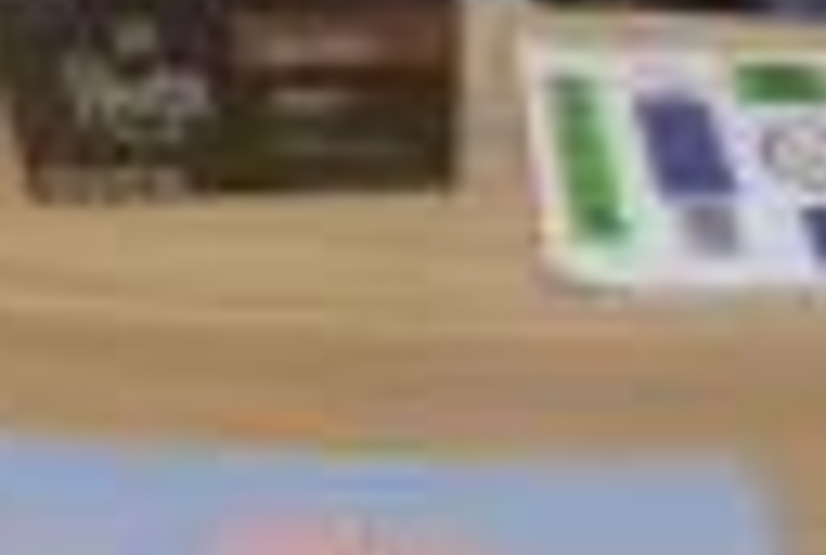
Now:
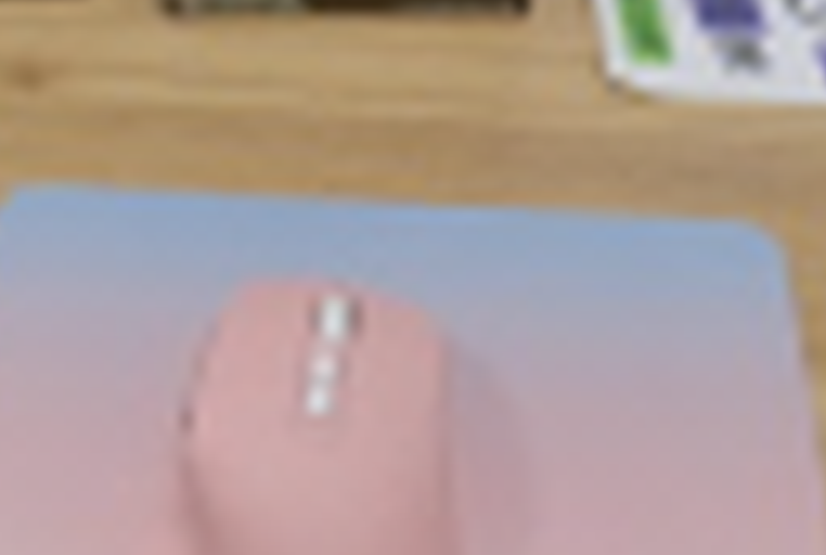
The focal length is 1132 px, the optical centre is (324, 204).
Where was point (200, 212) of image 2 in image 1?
[54, 462]
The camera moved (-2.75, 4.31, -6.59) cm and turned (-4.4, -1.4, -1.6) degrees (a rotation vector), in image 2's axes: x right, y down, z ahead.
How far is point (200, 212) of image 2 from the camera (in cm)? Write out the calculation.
In image 1: (54, 462)
Lens distortion: too large to triangulate
Depth by eye ≈ 37.2 cm
